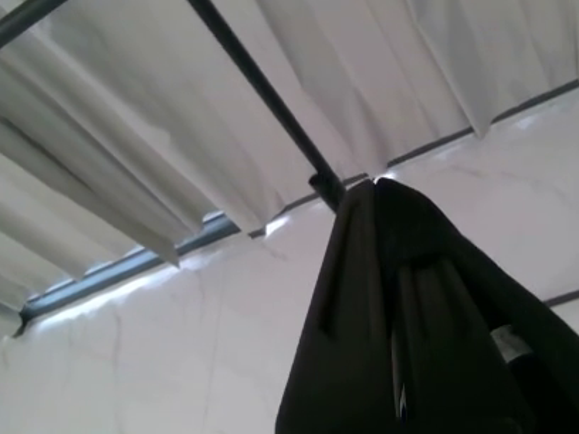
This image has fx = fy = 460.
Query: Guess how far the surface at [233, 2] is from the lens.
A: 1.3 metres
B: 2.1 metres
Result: A: 1.3 metres
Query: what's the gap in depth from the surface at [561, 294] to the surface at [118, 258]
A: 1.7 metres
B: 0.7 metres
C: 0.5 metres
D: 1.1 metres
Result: D: 1.1 metres
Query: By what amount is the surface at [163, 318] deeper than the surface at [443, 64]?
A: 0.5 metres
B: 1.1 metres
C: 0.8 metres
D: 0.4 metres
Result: A: 0.5 metres
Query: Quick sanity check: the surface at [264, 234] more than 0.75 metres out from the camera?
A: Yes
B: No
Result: A: Yes
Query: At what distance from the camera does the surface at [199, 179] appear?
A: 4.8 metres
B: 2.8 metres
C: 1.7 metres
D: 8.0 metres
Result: C: 1.7 metres
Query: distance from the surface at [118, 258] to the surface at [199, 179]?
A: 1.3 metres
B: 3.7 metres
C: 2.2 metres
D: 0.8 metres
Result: D: 0.8 metres
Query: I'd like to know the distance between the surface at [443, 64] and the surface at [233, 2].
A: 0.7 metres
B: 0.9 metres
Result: A: 0.7 metres
